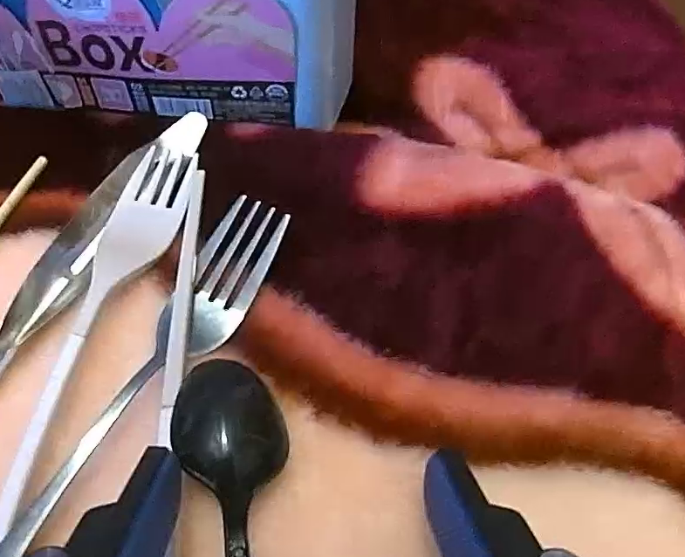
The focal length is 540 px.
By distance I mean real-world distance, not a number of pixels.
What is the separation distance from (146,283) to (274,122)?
91 millimetres

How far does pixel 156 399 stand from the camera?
5.49 inches

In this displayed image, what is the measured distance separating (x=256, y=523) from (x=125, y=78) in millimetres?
179

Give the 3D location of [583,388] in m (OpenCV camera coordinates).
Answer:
(0.071, 0.031, 0.143)

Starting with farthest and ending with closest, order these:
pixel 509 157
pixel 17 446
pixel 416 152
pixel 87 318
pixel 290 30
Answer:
pixel 509 157
pixel 416 152
pixel 290 30
pixel 87 318
pixel 17 446

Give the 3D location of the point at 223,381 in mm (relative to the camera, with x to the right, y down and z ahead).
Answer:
(-30, 26, 132)

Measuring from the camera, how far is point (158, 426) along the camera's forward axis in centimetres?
13.4

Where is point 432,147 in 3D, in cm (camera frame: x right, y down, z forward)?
(3.5, -5.0, 20.0)

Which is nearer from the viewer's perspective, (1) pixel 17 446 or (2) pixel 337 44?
(1) pixel 17 446

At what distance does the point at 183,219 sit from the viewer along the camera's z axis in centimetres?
17.7

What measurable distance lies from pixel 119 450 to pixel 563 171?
208mm

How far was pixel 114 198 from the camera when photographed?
6.96 inches

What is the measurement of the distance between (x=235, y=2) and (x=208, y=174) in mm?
64

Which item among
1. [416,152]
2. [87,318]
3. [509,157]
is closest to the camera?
[87,318]

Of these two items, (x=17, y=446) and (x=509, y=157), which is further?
(x=509, y=157)

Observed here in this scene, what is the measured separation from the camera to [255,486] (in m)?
0.121

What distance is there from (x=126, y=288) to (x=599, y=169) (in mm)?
205

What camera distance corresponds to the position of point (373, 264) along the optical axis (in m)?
0.168

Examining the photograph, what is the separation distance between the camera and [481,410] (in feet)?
0.457

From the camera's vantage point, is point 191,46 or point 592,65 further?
point 592,65

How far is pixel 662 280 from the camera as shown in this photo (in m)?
0.166

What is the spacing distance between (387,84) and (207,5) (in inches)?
4.12

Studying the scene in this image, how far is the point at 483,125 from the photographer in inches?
9.43
